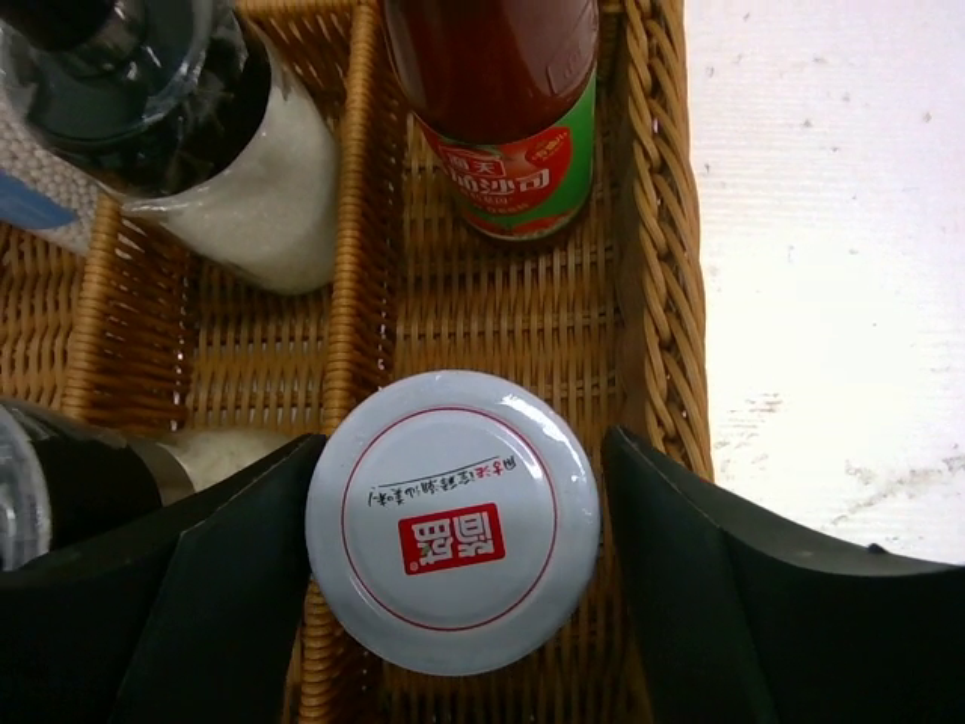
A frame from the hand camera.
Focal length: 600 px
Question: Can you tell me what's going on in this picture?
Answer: A dark two-fingered gripper is positioned around a jar with a white lid in a divided wicker basket that also holds a red sauce bottle and other containers, next to a scuffed white surface.

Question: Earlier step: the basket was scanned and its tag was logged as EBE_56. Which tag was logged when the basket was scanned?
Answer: The tag logged for the basket was EBE_56.

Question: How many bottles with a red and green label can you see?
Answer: Just one

Question: From the camera's point of view, which is nearer: the red-and-white-lidded jar located at (453,521) or the wicker tray located at (664,302)? Reply in plain English.
Answer: Closer: the red-and-white-lidded jar

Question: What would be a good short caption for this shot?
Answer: Gripper over a jar in a wicker basket

